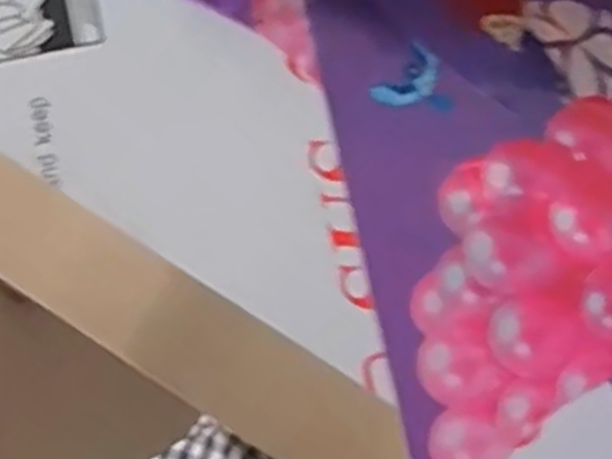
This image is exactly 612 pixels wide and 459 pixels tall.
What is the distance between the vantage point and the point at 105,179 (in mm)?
653

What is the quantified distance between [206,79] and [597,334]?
12.03 inches

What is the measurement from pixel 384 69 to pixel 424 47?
30 mm

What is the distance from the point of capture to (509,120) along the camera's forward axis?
0.596 m

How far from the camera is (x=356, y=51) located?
1.950 ft

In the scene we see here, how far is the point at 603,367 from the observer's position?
0.548 m

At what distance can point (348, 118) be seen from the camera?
1.920ft

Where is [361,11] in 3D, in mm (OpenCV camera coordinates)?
(33, -135, 601)

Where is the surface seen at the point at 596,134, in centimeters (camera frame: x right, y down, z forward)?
(17.4, -5.6, 59.6)

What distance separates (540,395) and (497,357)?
1.24 inches

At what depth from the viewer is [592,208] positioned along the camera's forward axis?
58.0 cm

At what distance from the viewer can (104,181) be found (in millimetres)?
654

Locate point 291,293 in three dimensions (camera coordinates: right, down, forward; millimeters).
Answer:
(-13, 52, 747)

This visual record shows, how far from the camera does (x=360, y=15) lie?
1.969 feet

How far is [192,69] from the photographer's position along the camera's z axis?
0.646m
